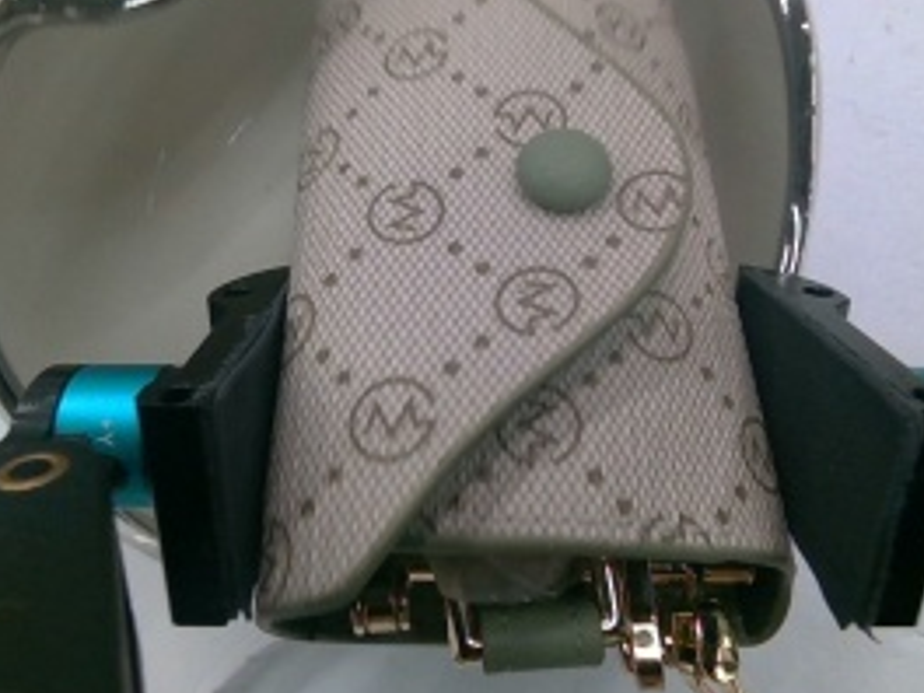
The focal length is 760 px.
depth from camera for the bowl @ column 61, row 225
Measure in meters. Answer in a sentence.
In camera coordinates, the bowl @ column 61, row 225 has a depth of 0.113 meters.
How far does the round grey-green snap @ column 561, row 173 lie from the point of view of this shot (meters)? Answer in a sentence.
The distance between the lens and the round grey-green snap @ column 561, row 173 is 0.091 meters.
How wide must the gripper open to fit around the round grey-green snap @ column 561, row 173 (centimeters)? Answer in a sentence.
The physical width of the round grey-green snap @ column 561, row 173 comes out to 1.1 centimeters.
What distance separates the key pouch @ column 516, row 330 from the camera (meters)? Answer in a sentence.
The depth of the key pouch @ column 516, row 330 is 0.085 meters.
